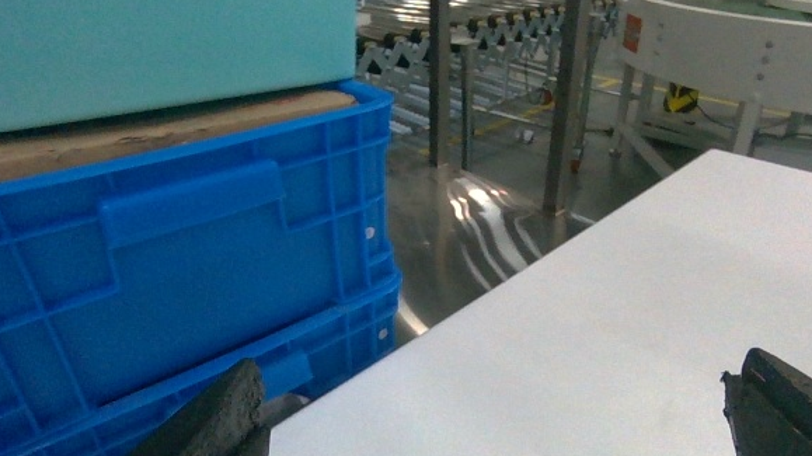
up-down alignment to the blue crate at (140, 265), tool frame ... 4.5 in down
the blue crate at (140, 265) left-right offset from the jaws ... 7.7 in left
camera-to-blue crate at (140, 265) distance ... 13.6 in
